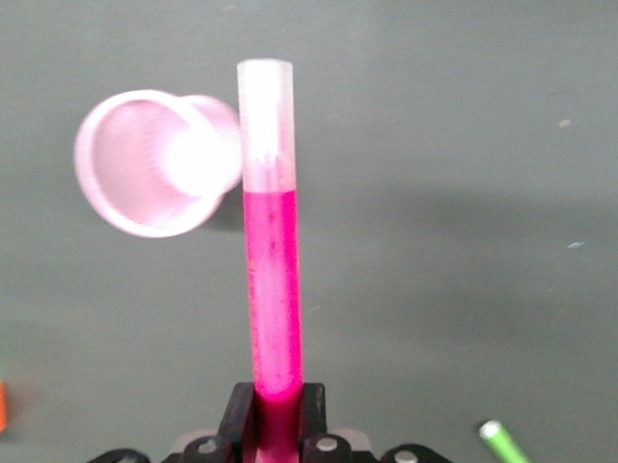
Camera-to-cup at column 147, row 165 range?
378mm.

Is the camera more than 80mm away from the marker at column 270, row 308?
Yes.

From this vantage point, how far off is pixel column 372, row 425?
About 448mm.

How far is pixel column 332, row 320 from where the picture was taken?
420mm or so.

